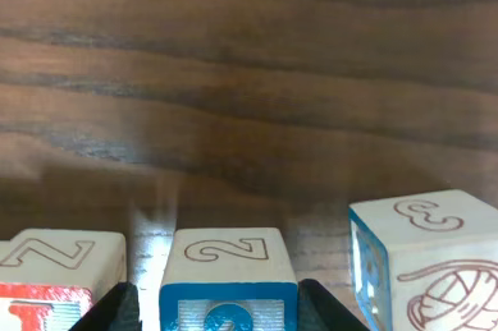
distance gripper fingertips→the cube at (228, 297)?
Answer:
Approximately 0.012 meters.
